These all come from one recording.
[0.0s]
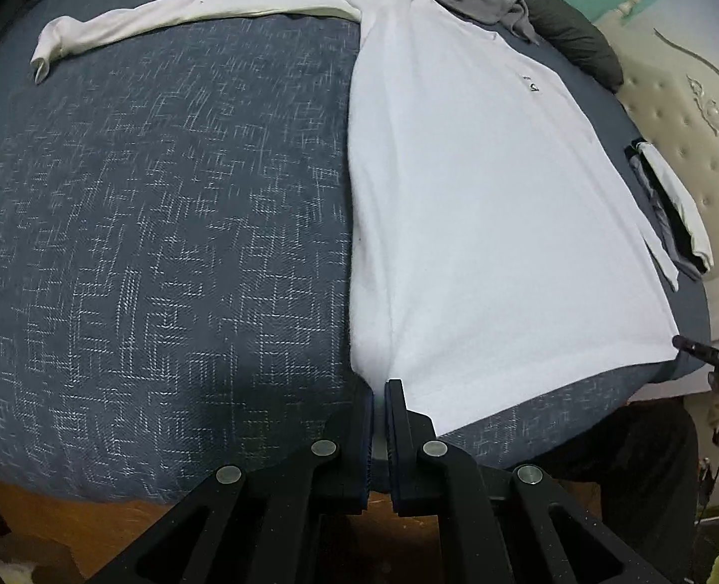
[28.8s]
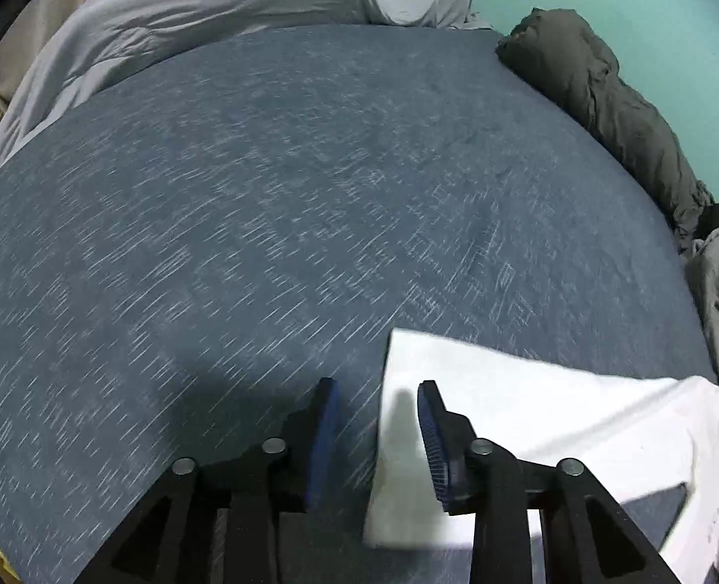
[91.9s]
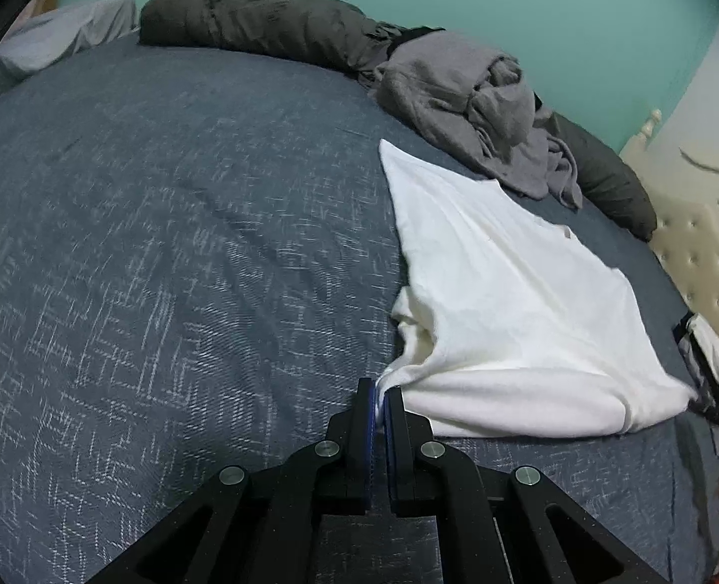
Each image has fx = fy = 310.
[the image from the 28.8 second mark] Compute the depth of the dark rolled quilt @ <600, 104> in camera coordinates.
Approx. 40 cm.

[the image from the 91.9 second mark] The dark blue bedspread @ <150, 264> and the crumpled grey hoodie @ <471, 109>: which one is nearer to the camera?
The dark blue bedspread.

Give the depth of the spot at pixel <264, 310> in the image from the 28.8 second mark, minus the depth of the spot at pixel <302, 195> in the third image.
-8 cm.

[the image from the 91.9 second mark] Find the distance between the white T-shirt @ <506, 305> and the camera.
Approx. 21 cm.

